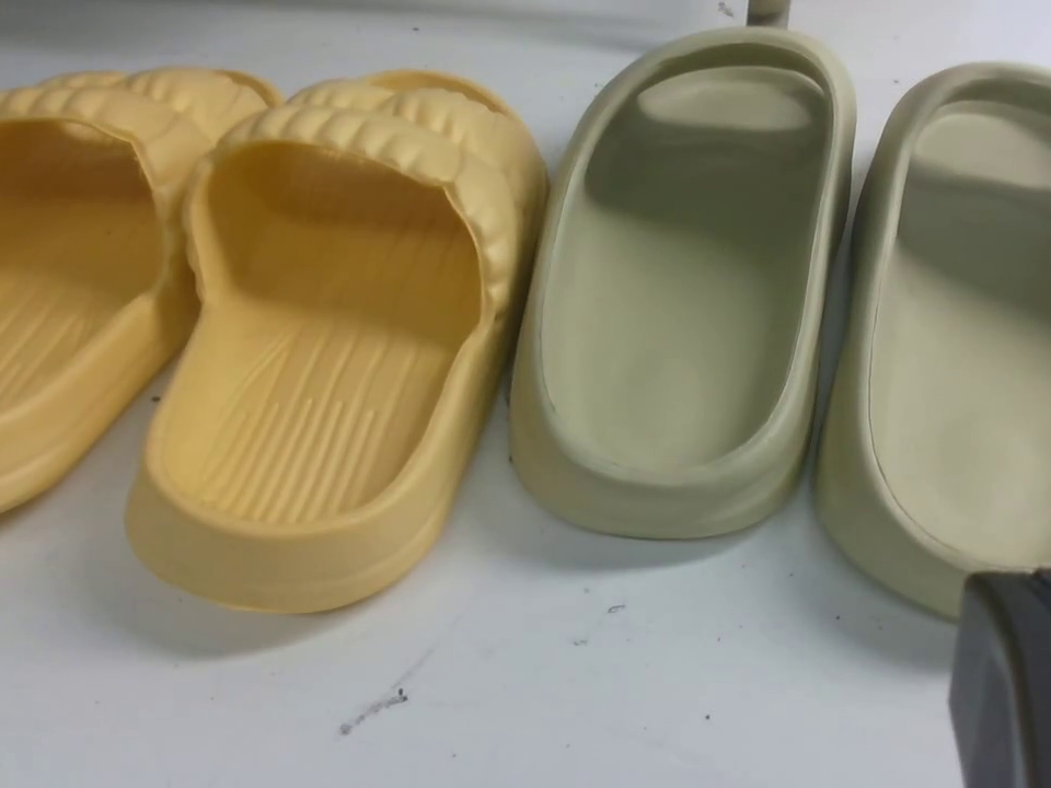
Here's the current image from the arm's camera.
The estimated depth of the beige clogs at (1005, 328) from the camera is 30 centimetres.
From the image, the width of the yellow slides at (316, 362) is estimated at 9 centimetres.
The yellow slides at (316, 362) and the beige clogs at (1005, 328) sit about 21 centimetres from each other.
